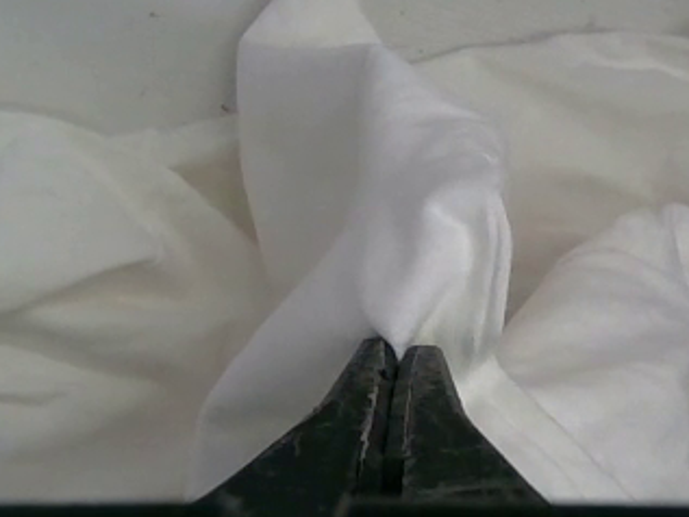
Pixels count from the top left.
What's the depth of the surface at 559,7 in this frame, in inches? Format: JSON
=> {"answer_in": 15.0}
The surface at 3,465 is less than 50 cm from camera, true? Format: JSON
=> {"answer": true}
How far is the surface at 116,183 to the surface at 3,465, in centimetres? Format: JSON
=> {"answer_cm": 11.5}
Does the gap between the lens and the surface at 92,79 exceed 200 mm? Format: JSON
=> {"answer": true}
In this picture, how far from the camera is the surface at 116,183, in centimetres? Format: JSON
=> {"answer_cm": 34.8}
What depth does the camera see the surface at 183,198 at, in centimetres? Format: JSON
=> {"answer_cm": 35.0}
